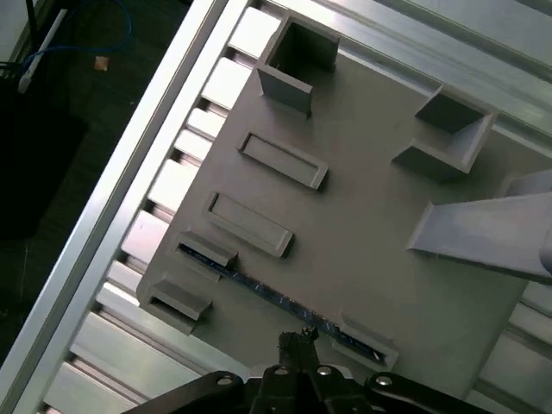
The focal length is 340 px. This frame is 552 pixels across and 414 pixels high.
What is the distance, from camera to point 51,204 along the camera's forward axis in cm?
110.7

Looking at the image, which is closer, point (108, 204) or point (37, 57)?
point (108, 204)

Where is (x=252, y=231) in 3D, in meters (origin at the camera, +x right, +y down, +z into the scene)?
(-0.014, 0.012, 0.212)

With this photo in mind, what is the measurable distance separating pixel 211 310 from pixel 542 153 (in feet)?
0.782

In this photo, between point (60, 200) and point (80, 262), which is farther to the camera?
point (60, 200)

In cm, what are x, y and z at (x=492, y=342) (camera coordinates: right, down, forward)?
(13.6, 8.2, 21.1)

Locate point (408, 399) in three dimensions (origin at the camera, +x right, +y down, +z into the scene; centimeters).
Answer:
(3.9, 5.6, 10.0)

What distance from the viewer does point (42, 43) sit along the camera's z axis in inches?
35.01

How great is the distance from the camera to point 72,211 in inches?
43.33

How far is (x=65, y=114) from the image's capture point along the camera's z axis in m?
1.062

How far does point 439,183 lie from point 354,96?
0.077 metres

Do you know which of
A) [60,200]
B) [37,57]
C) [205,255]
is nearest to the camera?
[205,255]

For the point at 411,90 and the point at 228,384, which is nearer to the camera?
the point at 228,384

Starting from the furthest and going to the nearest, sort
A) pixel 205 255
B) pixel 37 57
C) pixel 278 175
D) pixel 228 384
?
pixel 37 57 > pixel 278 175 > pixel 205 255 > pixel 228 384

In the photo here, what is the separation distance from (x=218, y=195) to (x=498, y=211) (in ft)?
0.487

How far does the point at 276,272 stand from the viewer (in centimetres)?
22.0

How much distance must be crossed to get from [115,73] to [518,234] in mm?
1258

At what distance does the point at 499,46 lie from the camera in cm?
22.1

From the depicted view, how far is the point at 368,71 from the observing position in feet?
0.723

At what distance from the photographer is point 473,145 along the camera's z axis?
0.582 feet

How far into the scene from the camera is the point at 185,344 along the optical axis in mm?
229

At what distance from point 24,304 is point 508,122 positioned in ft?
4.446

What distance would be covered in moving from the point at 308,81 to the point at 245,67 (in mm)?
46
